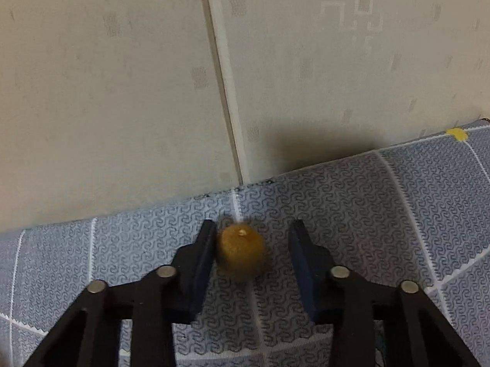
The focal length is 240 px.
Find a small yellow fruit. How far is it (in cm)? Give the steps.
Location: (241, 247)
Edge pixels: (217, 262), (264, 242)
Size in pixels = √((264 − 217)² + (262 − 242)²) = 51 px
Real size ≈ 2.4 cm
Depth = focal length × real size / size in pixels = 240 × 2.4 / 51 = 11.3 cm
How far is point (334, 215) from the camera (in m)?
0.125
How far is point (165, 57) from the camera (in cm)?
8.4
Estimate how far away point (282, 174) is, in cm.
14.8
